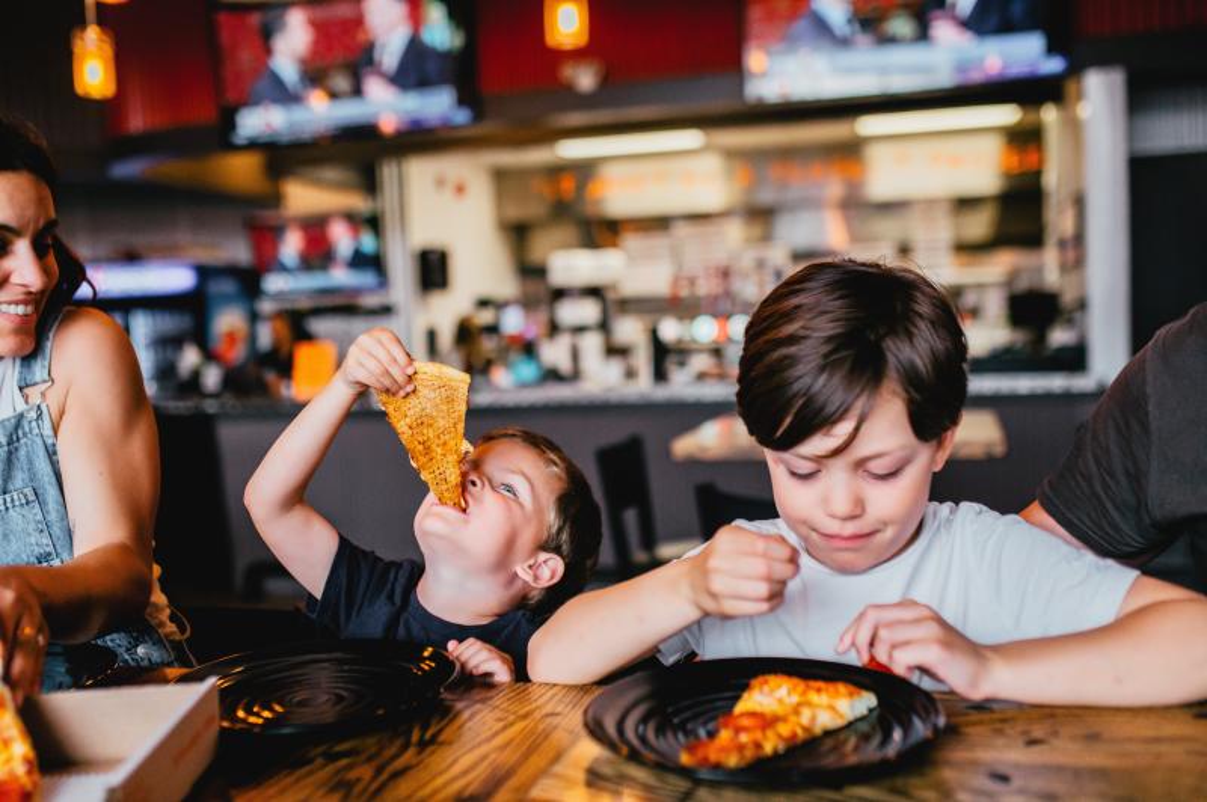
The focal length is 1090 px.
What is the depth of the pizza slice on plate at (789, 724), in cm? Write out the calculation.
Edges: (682, 765), (867, 689)
True size ~ 19.4 cm
Size in the image = sqrt((867 - 682)**2 + (765 - 689)**2) = 200 px
Depth = focal length * true size / size in the image = 1090 * 19.4 / 200 = 105.7 cm
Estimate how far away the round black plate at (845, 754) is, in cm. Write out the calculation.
Edges: (582, 723), (945, 723)
True size ~ 36.1 cm
Size in the image = 945 - 582 = 363 px
Depth = focal length * true size / size in the image = 1090 * 36.1 / 363 = 108.4 cm
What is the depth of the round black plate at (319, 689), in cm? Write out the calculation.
Edges: (219, 703), (456, 669)
True size ~ 28.5 cm
Size in the image = sqrt((456 - 219)**2 + (703 - 669)**2) = 239 px
Depth = focal length * true size / size in the image = 1090 * 28.5 / 239 = 130.0 cm
